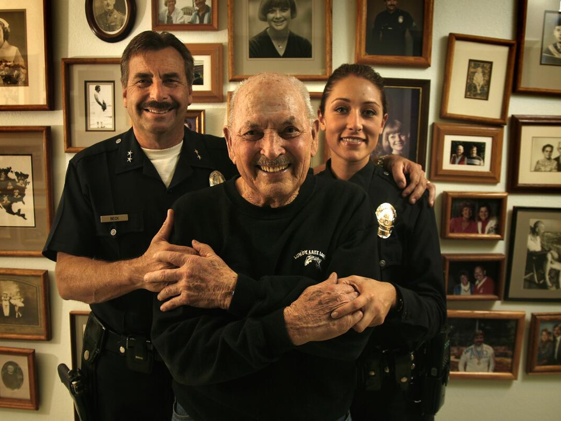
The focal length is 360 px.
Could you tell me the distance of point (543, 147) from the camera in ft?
7.42

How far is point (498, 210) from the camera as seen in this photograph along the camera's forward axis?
2.27 metres

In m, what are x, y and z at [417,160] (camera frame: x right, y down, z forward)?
(0.82, -0.30, 2.19)

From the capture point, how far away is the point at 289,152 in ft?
3.43

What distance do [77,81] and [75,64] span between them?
0.10 meters

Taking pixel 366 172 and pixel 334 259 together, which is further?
pixel 366 172

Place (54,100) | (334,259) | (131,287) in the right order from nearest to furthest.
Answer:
(334,259), (131,287), (54,100)

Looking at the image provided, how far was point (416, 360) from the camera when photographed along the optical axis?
62.5 inches

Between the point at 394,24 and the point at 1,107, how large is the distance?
2.41 meters

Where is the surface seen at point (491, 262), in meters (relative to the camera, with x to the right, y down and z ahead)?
(1.32, 0.33, 2.30)

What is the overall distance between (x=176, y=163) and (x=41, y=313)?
5.07ft

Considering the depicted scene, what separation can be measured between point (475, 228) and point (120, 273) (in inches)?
79.3

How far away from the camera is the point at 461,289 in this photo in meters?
2.28

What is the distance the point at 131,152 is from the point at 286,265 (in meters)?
0.94

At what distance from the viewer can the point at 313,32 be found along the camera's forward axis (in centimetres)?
211

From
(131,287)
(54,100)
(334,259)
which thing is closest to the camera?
(334,259)

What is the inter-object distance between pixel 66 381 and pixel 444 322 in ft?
5.46

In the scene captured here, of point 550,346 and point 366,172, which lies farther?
point 550,346

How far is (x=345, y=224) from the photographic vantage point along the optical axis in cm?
109

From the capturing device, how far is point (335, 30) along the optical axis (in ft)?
7.03

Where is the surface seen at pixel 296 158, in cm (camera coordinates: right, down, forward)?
(5, -15, 106)

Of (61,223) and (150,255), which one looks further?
(61,223)

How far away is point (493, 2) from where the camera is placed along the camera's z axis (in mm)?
2180
